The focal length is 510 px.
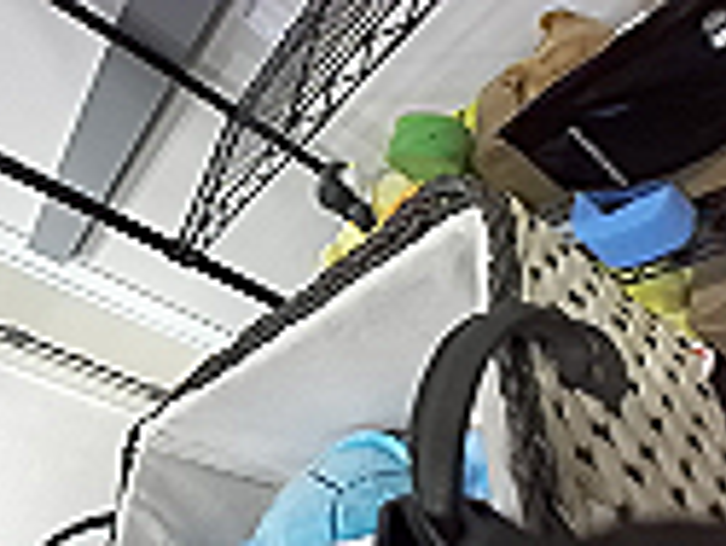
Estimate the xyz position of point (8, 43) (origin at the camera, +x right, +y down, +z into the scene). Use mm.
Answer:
(-624, -405, 864)

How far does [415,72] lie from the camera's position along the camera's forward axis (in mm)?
872

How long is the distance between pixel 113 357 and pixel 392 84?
2564 mm

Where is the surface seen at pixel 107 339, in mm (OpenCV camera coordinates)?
(-1400, 366, 2709)

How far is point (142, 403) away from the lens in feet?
9.480

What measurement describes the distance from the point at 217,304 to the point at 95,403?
154.2 centimetres

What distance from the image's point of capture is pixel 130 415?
2873 mm

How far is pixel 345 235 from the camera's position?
3.284 feet

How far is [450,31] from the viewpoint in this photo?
0.803 m

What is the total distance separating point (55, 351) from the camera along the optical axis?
8.610 ft

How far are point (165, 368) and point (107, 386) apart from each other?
1.094 feet

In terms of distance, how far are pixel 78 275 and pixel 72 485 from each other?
157.2 cm

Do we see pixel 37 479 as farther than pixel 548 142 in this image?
Yes

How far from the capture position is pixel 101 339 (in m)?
2.701

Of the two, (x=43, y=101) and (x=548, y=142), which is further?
(x=43, y=101)

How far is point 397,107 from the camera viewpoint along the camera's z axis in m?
0.937

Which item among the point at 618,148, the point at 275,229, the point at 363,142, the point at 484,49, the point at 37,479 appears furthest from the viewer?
the point at 37,479

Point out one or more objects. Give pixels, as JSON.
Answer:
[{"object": "basket", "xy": [624, 380]}]
